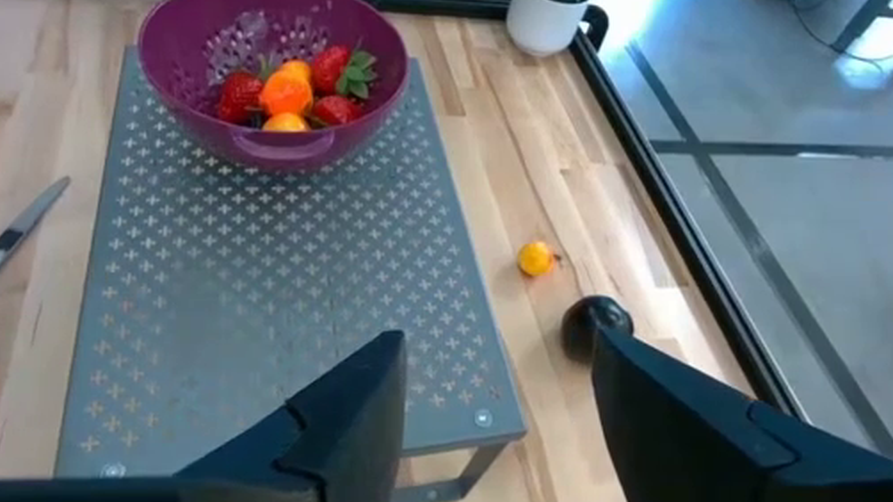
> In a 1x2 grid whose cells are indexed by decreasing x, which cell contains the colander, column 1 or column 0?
column 1
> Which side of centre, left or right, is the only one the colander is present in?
left
